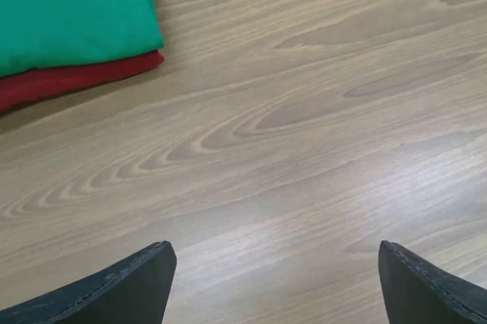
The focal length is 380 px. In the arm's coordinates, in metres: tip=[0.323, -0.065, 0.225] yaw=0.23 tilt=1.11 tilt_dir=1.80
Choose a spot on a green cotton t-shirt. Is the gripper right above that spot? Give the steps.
Green cotton t-shirt: pixel (41, 17)
Where the gripper would land: (282, 274)
Error right in the image ≈ -0.200 m
Error up in the image ≈ 0.208 m
Image right, in the arm's axes = (cos(yaw), sin(yaw)) = (cos(0.23), sin(0.23)) = (0.974, 0.228)
Image up, in the arm's axes = (-sin(yaw), cos(yaw)) = (-0.228, 0.974)
Move = error right * image right + error up * image up = -0.200 * (0.974, 0.228) + 0.208 * (-0.228, 0.974) = (-0.242, 0.157) m
Target = tip + move = (0.323, -0.065) + (-0.242, 0.157) = (0.081, 0.092) m
Length of the move = sqrt((-0.242)^2 + 0.157^2) = 0.288 m
Lined up (within 0.02 m)? 0.288 >= 0.02, so no
